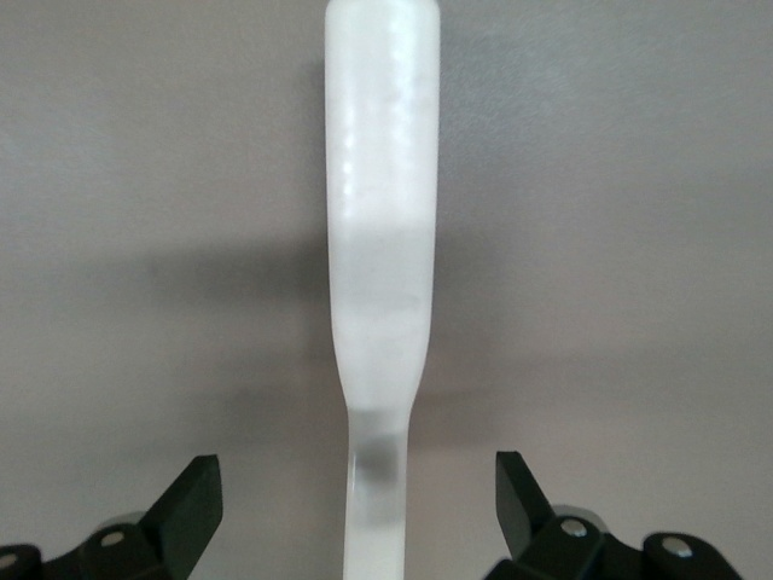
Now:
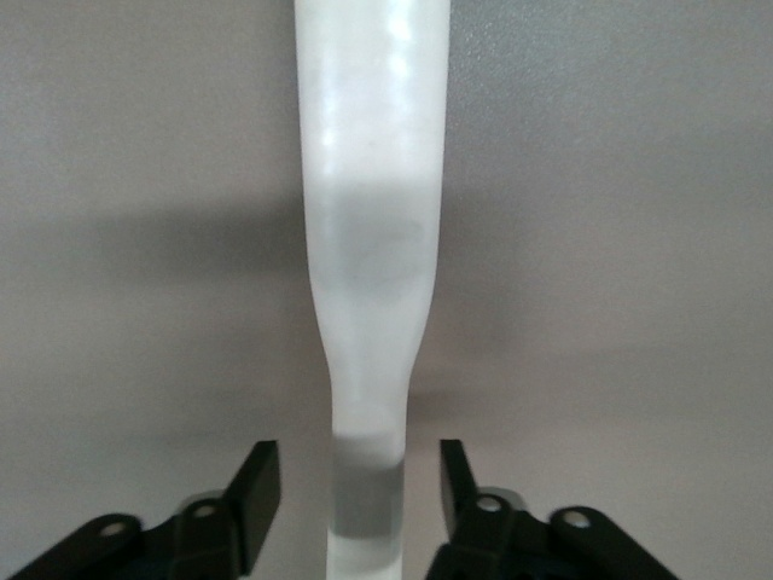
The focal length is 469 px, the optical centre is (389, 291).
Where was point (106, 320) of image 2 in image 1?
[156, 366]
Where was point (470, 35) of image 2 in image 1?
[456, 143]
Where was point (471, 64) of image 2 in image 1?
[457, 165]
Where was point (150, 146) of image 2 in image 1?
[201, 226]
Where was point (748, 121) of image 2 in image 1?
[678, 207]
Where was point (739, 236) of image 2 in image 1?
[679, 297]
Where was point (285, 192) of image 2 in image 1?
[308, 262]
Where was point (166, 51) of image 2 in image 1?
[217, 154]
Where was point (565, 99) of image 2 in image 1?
[532, 191]
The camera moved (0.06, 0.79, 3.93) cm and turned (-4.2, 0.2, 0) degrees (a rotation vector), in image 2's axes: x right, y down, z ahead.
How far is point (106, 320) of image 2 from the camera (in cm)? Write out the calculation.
Match in image 1: (156, 366)
Lens distortion: small
Without the rotation = (156, 366) rotated by (4.2, -0.2, 0) degrees = (156, 331)
Disparity in x = 156 - 106 = 50 px
Pixels from centre = 156 - 389 = -233 px
Depth = (focal length · move right - pixels from centre · move ahead) / disparity = (469 · 0.06 - (-233) · 3.93) / 50 = (28.14 - (-915.69)) / 50 = 943.83 / 50 = 18.9 cm
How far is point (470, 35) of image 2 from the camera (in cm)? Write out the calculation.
Match in image 1: (456, 143)
Lens distortion: small
Without the rotation = (456, 143) rotated by (4.2, -0.2, 0) degrees = (456, 104)
Disparity in y = 104 - 35 = 69 px
Pixels from centre = 104 - 291 = -187 px
Depth = (focal length · move down - pixels from centre · move ahead) / disparity = (469 · 0.79 - (-187) · 3.93) / 69 = (370.51 - (-734.91)) / 69 = 1105.42 / 69 = 16.0 cm
